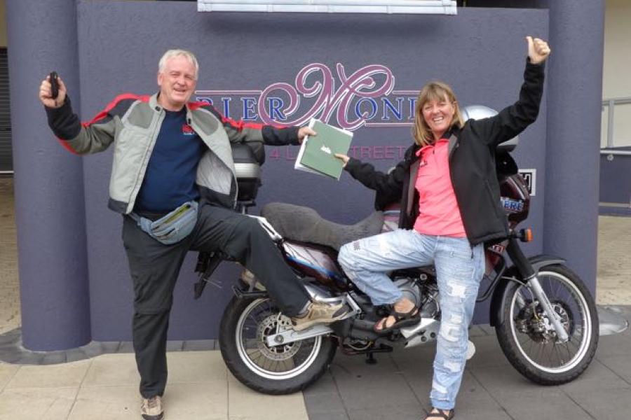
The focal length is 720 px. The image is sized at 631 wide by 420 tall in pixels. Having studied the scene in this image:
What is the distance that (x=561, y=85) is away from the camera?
5.03 meters

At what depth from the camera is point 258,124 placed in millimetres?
4105

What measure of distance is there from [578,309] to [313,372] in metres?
1.65

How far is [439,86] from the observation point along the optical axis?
3719mm

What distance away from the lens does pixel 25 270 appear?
468 centimetres

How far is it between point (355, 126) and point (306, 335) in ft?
5.28

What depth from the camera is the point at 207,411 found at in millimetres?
3963

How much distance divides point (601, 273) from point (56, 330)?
5.06 m

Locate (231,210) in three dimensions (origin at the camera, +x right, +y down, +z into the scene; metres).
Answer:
(-0.46, 0.00, 3.94)

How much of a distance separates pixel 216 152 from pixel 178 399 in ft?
4.78

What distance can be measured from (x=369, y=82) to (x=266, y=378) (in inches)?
82.9

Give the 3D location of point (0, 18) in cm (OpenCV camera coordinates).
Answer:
(-610, -371, 1395)

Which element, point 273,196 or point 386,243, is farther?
point 273,196

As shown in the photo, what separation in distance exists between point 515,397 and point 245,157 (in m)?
2.05

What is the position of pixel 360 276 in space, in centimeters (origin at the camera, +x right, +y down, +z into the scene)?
(24, 36, 389)

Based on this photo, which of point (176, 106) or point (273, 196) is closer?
point (176, 106)

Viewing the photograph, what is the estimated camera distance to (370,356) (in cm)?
459

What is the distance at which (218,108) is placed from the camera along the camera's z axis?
15.8 ft

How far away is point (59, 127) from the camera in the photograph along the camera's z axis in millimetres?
3469

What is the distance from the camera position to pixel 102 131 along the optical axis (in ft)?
12.1

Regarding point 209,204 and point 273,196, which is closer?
point 209,204
